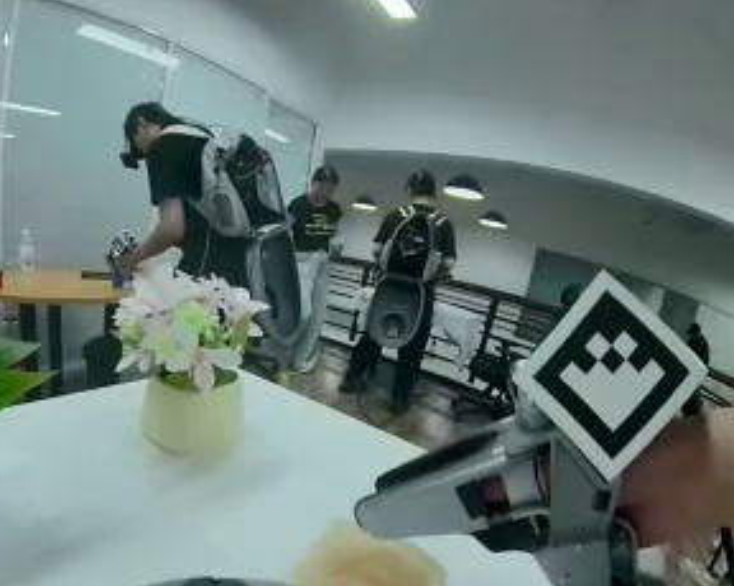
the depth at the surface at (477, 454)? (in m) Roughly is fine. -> About 0.21 meters from the camera.
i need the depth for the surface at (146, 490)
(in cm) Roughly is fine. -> About 27 centimeters.
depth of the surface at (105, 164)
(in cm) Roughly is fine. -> Somewhere near 195 centimeters.
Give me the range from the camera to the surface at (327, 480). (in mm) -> 390 millimeters from the camera.
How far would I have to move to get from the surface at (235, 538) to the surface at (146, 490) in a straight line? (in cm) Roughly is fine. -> Straight line: 10 centimeters.
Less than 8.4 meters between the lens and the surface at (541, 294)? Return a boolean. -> True
